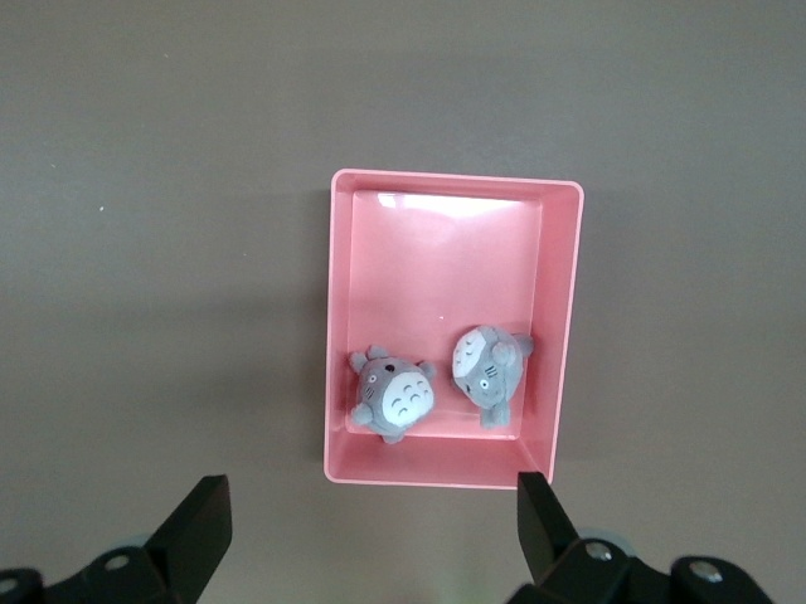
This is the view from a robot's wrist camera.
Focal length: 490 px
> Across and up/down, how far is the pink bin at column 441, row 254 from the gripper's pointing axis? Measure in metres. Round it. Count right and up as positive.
(0.06, 0.07)
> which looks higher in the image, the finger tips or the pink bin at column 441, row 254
the pink bin at column 441, row 254
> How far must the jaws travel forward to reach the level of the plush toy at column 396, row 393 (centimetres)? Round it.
36
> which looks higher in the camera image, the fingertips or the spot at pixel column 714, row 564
the fingertips
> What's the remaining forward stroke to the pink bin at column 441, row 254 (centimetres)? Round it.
42
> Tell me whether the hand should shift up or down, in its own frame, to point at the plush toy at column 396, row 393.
down
